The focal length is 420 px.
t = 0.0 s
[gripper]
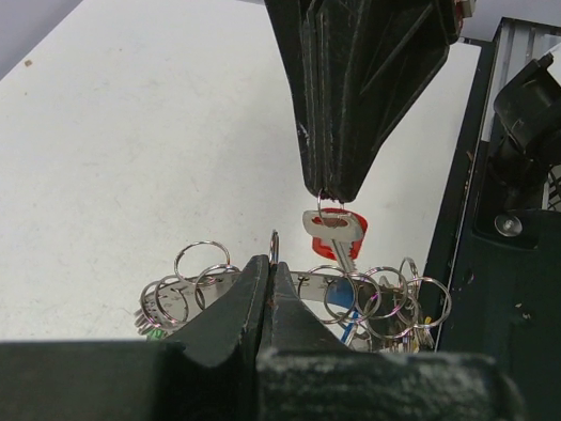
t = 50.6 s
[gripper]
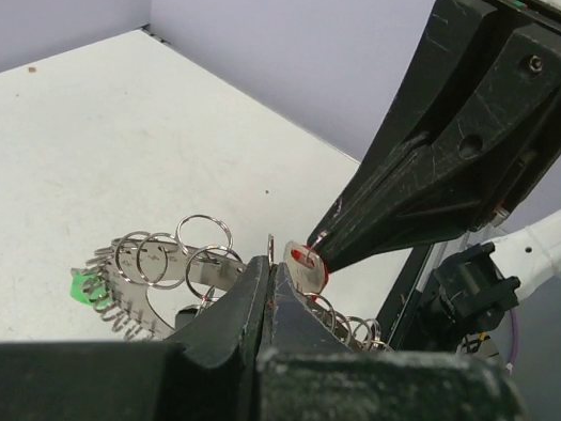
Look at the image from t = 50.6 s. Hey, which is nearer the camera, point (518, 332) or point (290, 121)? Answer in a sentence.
That would be point (518, 332).
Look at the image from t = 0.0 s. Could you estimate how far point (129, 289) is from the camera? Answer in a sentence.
It's 47.3 centimeters away.
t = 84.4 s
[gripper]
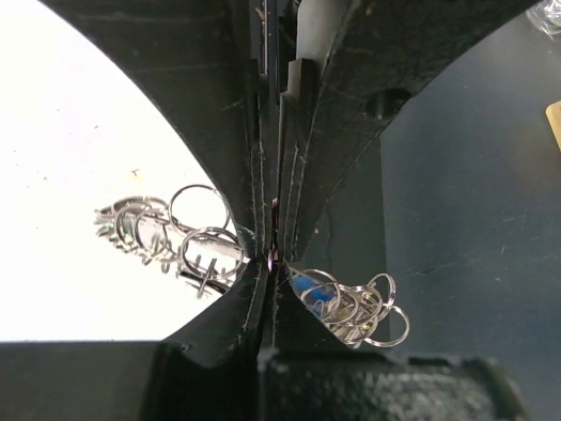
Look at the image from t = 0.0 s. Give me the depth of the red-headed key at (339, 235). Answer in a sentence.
The depth is 16.9 centimeters.
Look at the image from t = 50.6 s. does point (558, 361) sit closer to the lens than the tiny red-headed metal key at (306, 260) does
no
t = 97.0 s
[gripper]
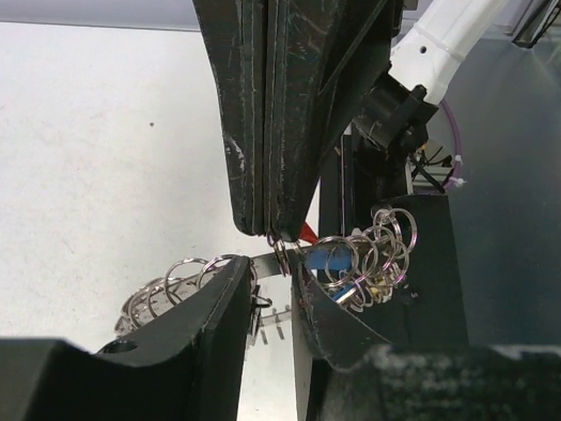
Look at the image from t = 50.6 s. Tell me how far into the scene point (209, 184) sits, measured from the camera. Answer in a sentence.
The camera is 63.7 centimeters from point (209, 184).
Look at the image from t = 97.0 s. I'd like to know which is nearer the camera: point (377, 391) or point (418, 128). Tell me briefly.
Looks like point (377, 391).
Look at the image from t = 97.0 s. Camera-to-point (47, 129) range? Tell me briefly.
Somewhere near 57.9 centimeters.
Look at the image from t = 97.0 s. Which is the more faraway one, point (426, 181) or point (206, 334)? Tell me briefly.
Farther: point (426, 181)
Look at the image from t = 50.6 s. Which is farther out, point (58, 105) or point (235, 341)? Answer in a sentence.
The farther one is point (58, 105).
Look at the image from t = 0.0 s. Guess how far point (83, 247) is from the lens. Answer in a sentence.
It's roughly 50.6 centimeters from the lens.
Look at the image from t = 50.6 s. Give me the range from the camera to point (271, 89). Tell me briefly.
Estimated at 85.5 centimeters.
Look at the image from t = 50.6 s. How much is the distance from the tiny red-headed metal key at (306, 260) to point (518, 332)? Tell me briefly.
Roughly 55.8 centimeters in a straight line.
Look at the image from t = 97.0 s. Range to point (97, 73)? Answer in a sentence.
The camera is 63.1 centimeters from point (97, 73).
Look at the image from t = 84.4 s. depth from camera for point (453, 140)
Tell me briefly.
Approximately 52.0 centimeters.
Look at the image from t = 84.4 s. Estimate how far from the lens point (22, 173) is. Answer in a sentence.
I'd estimate 40.7 centimeters.
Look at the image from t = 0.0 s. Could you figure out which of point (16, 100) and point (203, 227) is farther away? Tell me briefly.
Probably point (16, 100).
